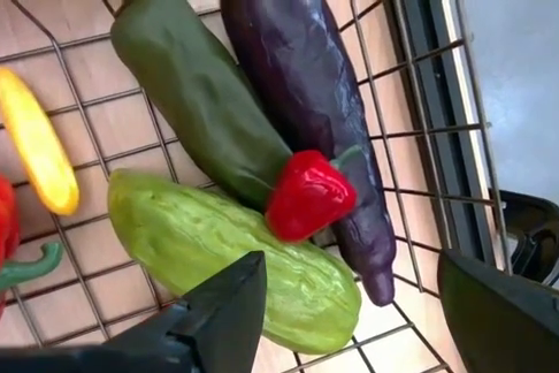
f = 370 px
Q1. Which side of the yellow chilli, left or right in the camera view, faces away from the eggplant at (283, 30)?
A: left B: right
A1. A

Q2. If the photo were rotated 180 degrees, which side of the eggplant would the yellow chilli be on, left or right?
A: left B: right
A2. B

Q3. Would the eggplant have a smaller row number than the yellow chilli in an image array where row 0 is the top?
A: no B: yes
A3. B

